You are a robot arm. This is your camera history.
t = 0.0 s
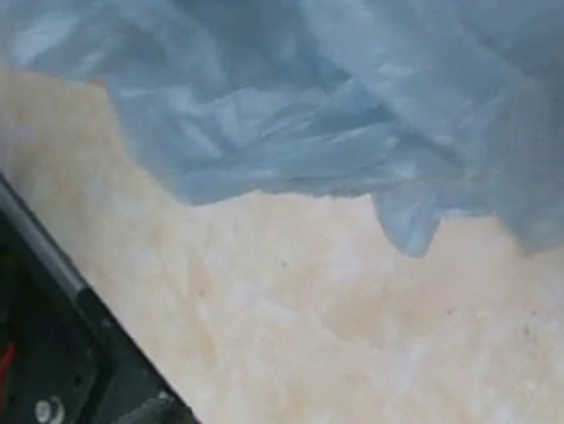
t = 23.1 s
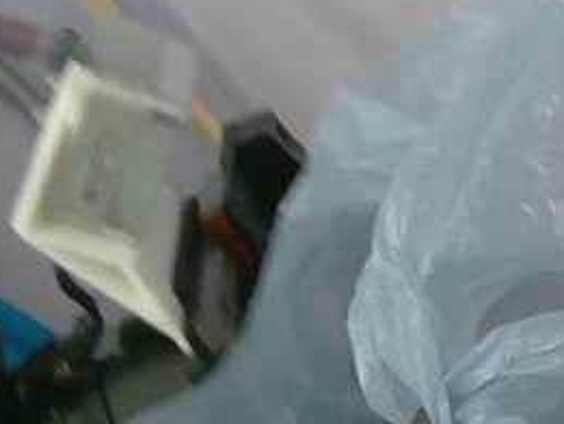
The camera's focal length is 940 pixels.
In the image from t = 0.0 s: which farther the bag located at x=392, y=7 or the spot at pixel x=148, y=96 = spot at pixel x=148, y=96
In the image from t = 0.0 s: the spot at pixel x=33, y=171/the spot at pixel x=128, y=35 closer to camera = spot at pixel x=128, y=35
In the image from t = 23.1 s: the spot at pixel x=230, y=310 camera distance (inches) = 10.3
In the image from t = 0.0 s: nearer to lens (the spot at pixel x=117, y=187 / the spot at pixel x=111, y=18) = spot at pixel x=111, y=18
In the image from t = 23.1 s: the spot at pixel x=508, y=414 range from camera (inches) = 5.0
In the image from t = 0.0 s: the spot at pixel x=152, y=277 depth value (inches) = 16.9
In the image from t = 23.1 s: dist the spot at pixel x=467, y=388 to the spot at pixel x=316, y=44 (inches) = 29.0
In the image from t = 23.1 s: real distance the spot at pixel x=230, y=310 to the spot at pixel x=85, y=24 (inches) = 28.9
